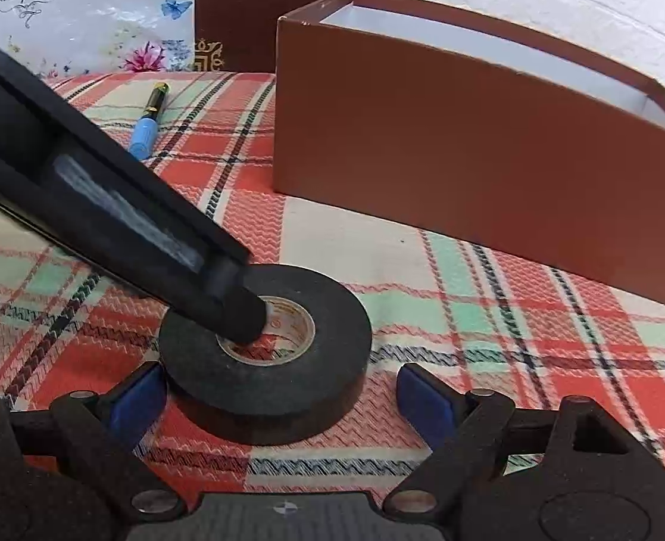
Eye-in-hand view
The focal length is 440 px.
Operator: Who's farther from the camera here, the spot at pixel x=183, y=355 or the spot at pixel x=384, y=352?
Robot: The spot at pixel x=384, y=352
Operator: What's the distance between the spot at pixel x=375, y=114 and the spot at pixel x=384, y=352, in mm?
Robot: 116 millimetres
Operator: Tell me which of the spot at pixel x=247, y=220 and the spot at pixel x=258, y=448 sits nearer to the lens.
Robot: The spot at pixel x=258, y=448
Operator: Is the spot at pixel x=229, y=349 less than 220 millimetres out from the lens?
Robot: Yes
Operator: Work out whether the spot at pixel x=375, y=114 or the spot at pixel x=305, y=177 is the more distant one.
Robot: The spot at pixel x=305, y=177
